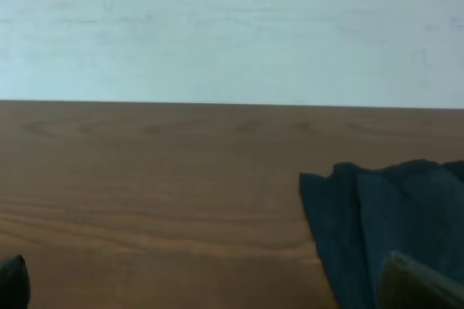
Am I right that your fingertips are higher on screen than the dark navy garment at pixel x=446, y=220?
No.
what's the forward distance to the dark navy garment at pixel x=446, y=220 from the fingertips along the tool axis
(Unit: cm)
I'd say 20.3 centimeters.
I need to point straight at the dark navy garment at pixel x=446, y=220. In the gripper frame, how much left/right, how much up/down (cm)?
It's 22.8 centimeters right and 12.3 centimeters down in the gripper's frame.
